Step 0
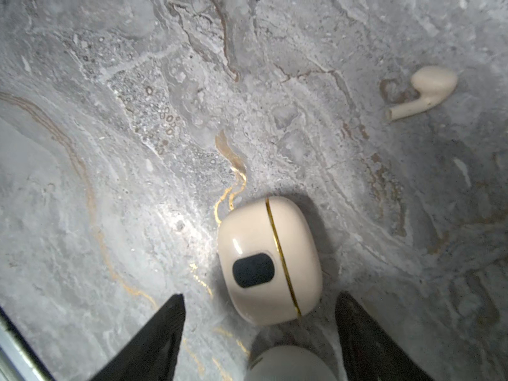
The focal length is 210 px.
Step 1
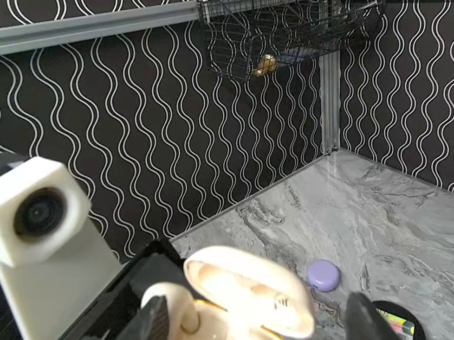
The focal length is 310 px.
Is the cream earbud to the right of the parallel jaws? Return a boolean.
false
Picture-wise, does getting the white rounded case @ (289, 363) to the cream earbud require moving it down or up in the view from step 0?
up
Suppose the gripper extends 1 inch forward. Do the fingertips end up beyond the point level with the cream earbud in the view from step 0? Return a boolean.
false
